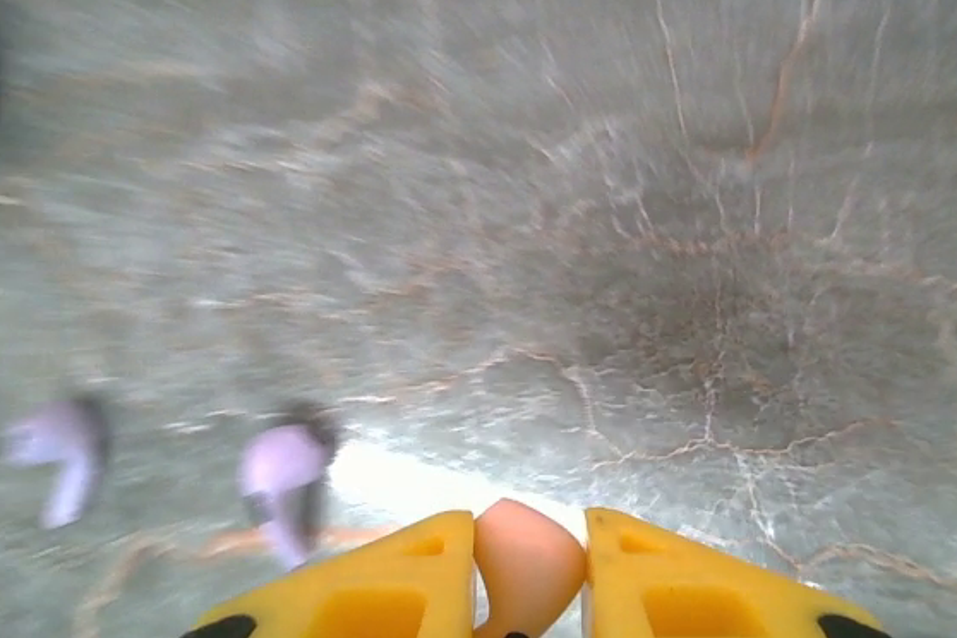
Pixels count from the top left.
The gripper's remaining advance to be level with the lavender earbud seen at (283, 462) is 0.04 meters.
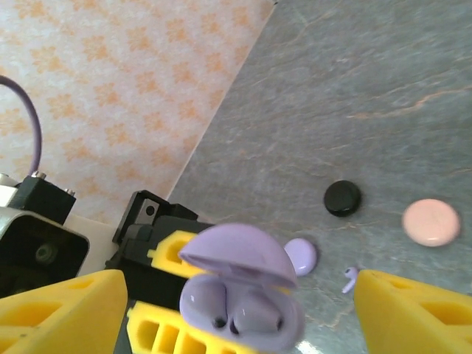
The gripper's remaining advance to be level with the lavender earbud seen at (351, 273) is 0.18 meters.
